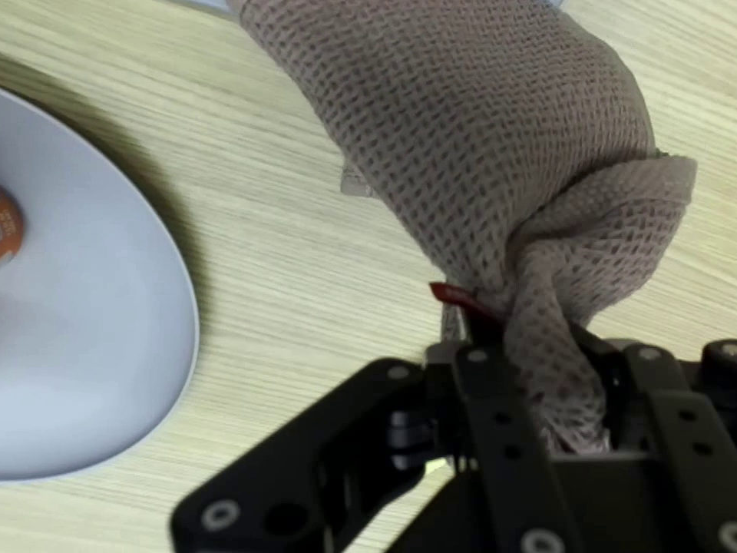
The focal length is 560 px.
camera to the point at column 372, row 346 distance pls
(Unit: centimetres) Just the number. 36.3
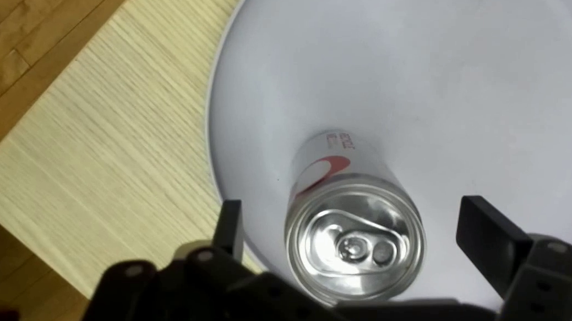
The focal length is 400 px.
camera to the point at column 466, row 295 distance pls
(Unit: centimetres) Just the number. 27.4
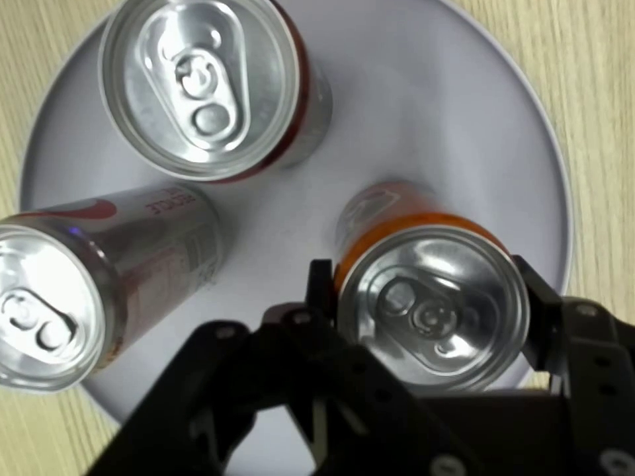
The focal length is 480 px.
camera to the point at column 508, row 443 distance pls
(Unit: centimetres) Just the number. 8.1
